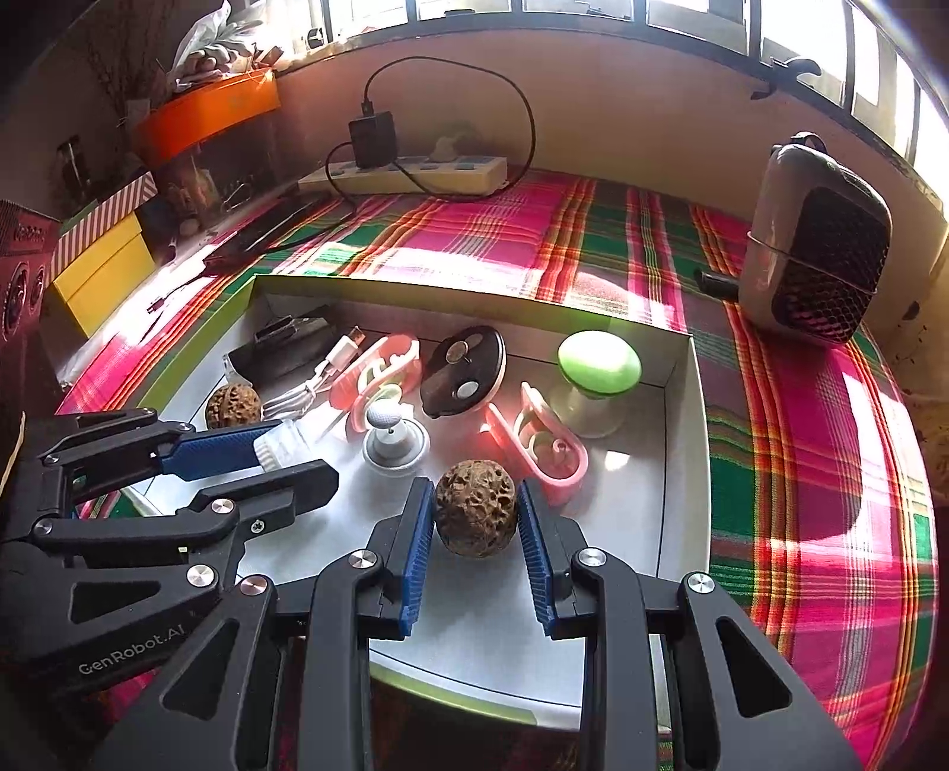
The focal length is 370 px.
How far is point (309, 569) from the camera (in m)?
0.118
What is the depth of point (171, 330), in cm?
23.0
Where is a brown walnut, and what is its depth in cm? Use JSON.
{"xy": [474, 515], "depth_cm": 10.3}
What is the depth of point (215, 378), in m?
0.175
